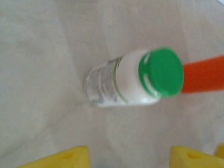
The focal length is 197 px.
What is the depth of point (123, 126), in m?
0.252
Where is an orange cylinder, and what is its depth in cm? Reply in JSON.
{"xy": [218, 73], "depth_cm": 27.0}
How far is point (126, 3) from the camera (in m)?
0.284
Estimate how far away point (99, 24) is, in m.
0.251
